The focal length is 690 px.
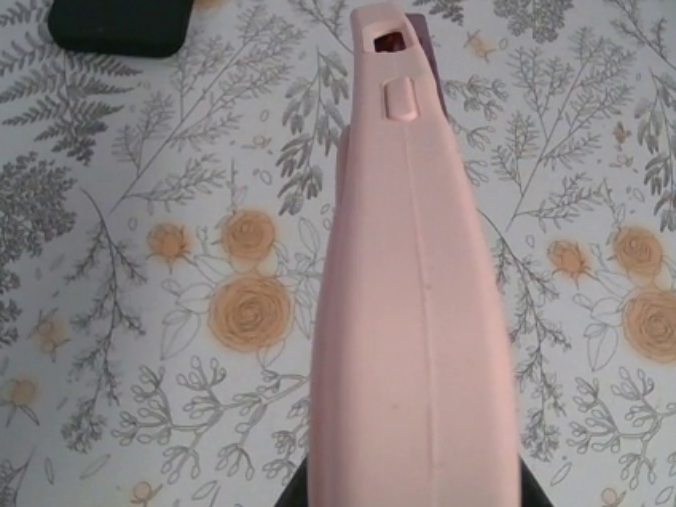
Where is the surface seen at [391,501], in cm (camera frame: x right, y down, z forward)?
(0.4, 1.9, 5.5)

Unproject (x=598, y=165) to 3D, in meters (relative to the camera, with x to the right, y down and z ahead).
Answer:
(0.147, -0.050, 0.375)

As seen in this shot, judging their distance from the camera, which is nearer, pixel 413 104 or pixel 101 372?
pixel 413 104

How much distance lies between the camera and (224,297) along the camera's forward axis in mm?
342

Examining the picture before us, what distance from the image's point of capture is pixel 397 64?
0.315 ft

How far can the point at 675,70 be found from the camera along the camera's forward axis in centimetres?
40.2

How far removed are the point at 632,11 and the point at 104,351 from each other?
369mm

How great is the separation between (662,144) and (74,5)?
348mm

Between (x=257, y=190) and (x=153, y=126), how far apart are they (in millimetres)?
69

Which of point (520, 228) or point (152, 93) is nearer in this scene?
point (520, 228)

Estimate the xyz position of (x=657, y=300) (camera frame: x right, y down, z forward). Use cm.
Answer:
(16.4, 2.4, 34.3)

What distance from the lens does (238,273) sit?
347 mm

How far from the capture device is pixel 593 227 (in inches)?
14.14

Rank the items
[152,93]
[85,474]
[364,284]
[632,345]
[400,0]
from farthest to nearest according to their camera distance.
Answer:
[400,0], [152,93], [632,345], [85,474], [364,284]

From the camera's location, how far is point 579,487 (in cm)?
30.7

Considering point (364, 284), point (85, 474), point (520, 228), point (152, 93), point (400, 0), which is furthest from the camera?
point (400, 0)

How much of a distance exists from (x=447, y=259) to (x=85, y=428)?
288mm

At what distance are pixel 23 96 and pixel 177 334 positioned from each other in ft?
0.54

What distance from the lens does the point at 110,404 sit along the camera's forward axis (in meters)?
0.32

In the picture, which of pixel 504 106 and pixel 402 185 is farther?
pixel 504 106

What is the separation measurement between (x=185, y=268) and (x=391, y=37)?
9.79 inches

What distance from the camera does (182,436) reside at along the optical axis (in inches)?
12.43

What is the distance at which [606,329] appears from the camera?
33.6 centimetres
